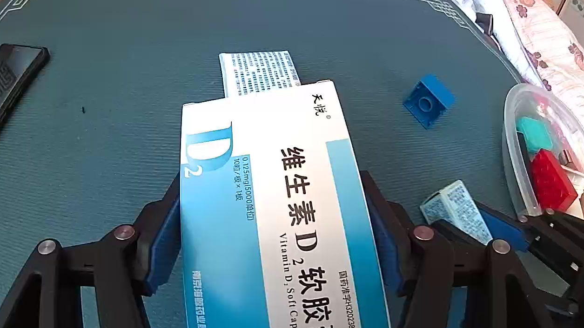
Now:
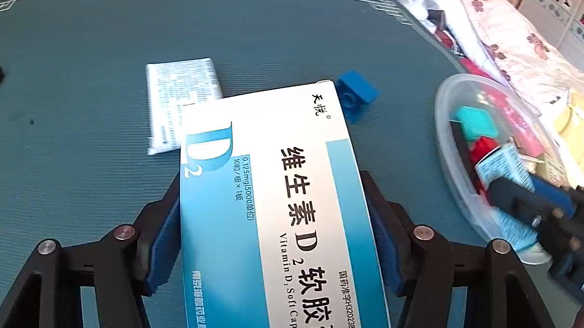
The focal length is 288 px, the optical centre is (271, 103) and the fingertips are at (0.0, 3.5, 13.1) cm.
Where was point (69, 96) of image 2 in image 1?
[124, 84]
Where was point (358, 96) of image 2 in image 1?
[437, 101]
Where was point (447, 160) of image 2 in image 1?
[515, 170]
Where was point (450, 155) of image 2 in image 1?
[517, 165]
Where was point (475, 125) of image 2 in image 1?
[534, 137]
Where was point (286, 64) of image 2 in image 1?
[359, 62]
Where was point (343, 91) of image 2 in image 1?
[421, 94]
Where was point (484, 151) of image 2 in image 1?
[543, 163]
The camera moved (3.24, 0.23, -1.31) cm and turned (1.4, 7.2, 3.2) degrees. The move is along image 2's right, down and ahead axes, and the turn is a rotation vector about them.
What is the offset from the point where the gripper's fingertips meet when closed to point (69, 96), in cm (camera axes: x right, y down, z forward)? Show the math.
In image 1: (124, 84)
Lens distortion: too large to triangulate
Estimated depth ≈ 18.9 cm
Right of the camera ≈ -16.1 cm
Down from the camera ≈ -0.6 cm
Offset = (right, down, depth) − fingertips = (-16.1, -0.6, 18.9) − (0.0, 3.5, 13.1) = (-16.1, -4.1, 5.8) cm
Between the fingers? no
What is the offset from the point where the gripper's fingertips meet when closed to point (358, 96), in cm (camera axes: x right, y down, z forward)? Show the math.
In image 1: (437, 101)
Lens distortion: too large to triangulate
Estimated depth ≈ 22.0 cm
Right of the camera ≈ 6.9 cm
Down from the camera ≈ -0.5 cm
Offset = (right, down, depth) − fingertips = (6.9, -0.5, 22.0) − (0.0, 3.5, 13.1) = (6.9, -4.0, 8.9) cm
Between the fingers? no
